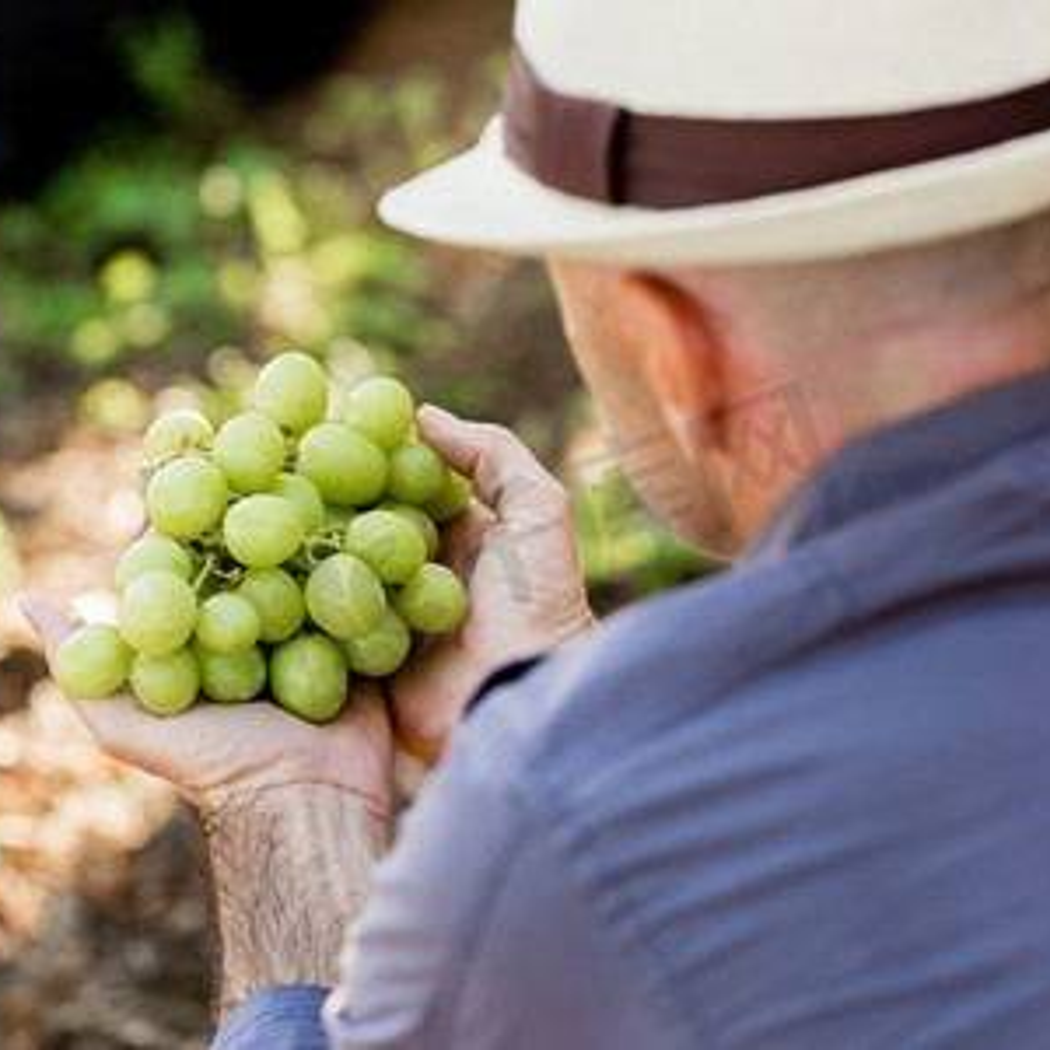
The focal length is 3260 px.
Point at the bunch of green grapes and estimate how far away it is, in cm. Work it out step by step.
Pixel: (278, 554)
Edge pixels: (78, 698), (421, 442)
Size in pixels = √((421 - 78)² + (698 - 442)²) = 428 px
Real size ≈ 17.7 cm
Distance = focal length · real size / size in pixels = 3260 · 17.7 / 428 = 134.8 cm
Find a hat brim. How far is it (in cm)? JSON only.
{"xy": [824, 211], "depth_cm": 103.0}
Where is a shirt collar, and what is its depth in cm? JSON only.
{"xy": [950, 442], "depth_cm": 103.7}
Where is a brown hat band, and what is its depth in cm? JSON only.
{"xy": [768, 145], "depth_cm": 106.1}
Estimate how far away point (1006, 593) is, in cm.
100.9
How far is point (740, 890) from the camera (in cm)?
97.3
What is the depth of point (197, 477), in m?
1.325
